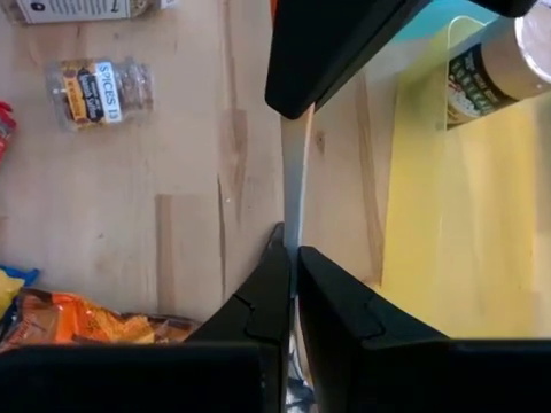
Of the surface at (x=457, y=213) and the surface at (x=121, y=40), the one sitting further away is the surface at (x=457, y=213).
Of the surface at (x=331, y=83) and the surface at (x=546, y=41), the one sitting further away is the surface at (x=546, y=41).
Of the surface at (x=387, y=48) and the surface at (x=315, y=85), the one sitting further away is the surface at (x=387, y=48).
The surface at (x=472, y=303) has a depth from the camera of 33.1 centimetres.
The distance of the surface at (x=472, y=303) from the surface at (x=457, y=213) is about 7.9 centimetres.
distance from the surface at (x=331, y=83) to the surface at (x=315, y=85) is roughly 0.7 centimetres
